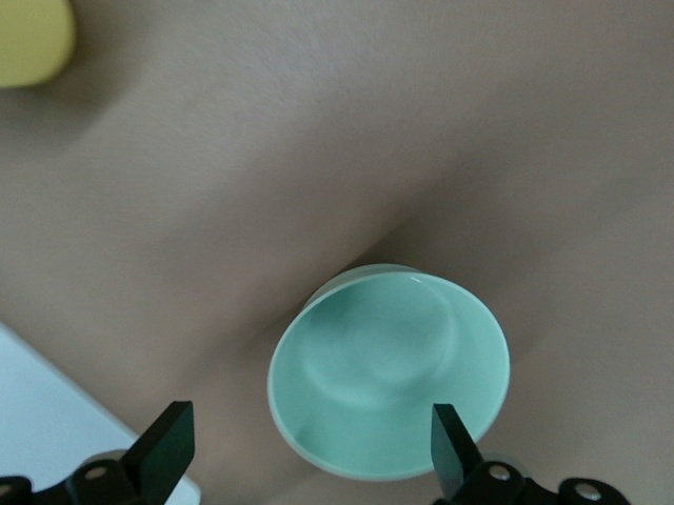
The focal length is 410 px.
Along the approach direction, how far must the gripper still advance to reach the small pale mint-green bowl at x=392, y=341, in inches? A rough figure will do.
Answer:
roughly 3 inches
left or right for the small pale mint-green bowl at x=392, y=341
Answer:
right
